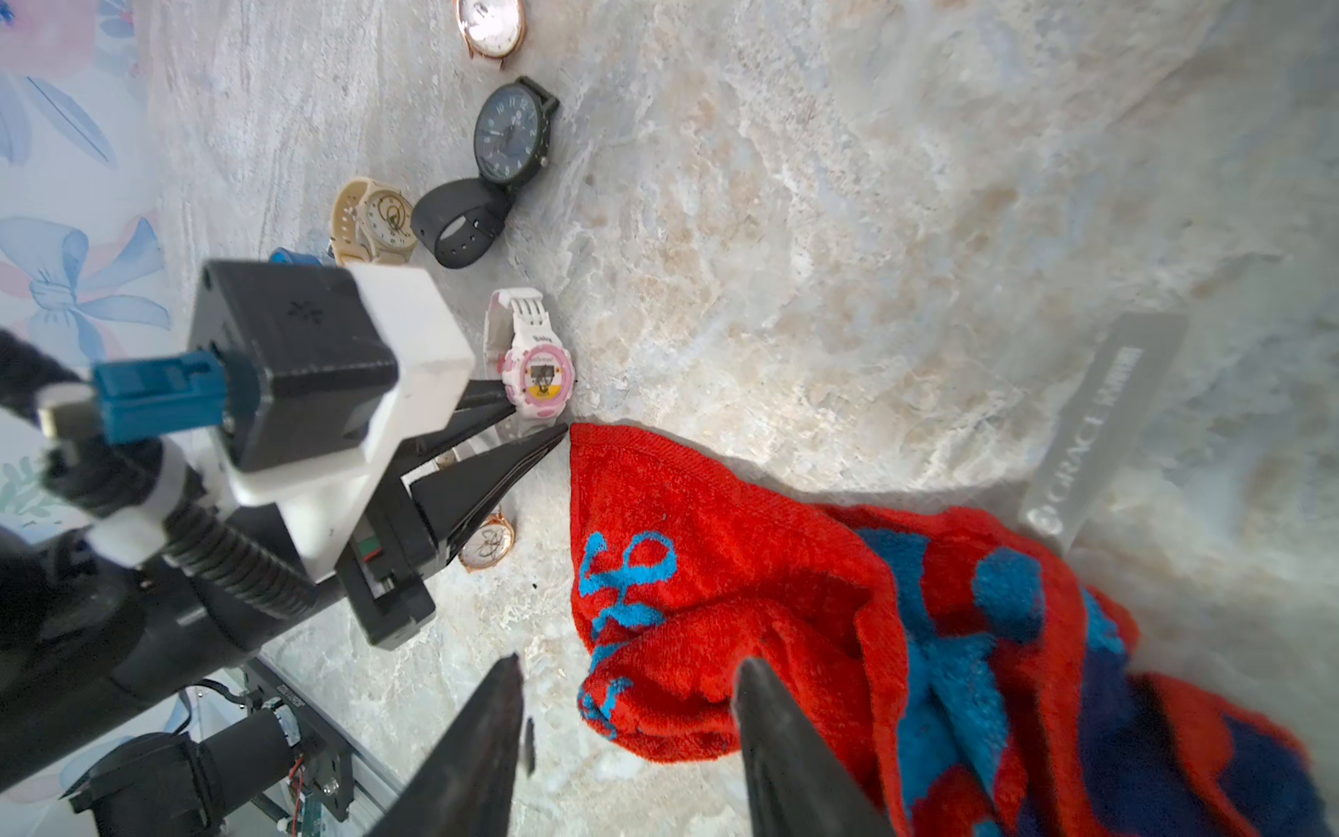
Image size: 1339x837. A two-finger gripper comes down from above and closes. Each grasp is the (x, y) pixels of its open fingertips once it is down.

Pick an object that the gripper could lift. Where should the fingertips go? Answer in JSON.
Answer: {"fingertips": [[459, 158], [517, 234]]}

